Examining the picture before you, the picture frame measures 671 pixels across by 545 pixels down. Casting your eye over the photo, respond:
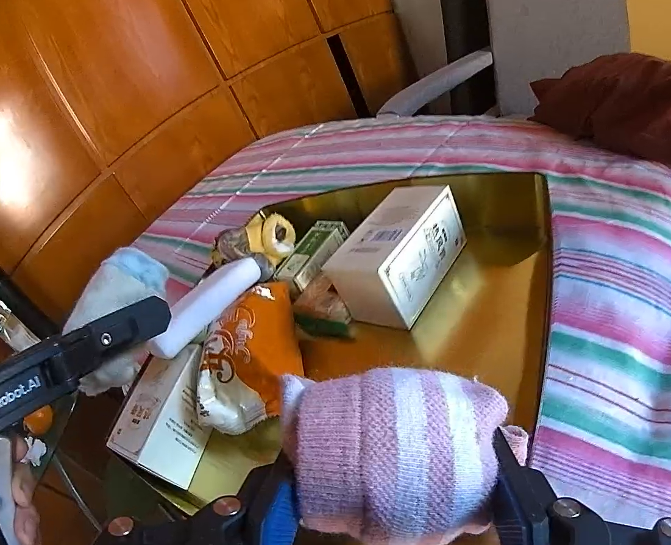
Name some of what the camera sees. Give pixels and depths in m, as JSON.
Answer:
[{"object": "white box", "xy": [395, 255], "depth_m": 0.217}, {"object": "orange snack bag", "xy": [249, 359], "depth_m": 0.211}, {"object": "gold tray", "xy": [492, 286], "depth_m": 0.240}]

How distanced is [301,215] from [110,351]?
0.796 ft

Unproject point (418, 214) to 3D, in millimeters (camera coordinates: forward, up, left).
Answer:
(238, 38, -53)

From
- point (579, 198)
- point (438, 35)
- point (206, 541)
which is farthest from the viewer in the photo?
point (438, 35)

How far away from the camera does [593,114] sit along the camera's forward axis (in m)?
0.288

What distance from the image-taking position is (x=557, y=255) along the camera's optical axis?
23.2cm

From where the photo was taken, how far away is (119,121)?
744 millimetres

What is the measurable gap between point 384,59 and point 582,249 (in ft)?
4.077

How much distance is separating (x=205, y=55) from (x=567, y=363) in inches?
40.72

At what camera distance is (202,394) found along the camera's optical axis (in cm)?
21.4

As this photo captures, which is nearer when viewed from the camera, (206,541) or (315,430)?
(206,541)

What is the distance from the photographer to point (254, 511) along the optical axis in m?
0.072

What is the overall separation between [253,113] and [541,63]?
2.502 feet

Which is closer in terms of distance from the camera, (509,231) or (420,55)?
(509,231)

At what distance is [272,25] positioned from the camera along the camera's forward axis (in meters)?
0.922

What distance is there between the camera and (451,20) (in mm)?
889

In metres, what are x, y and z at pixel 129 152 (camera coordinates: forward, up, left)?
(0.783, 0.306, 0.505)

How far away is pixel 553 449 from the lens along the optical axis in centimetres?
14.4
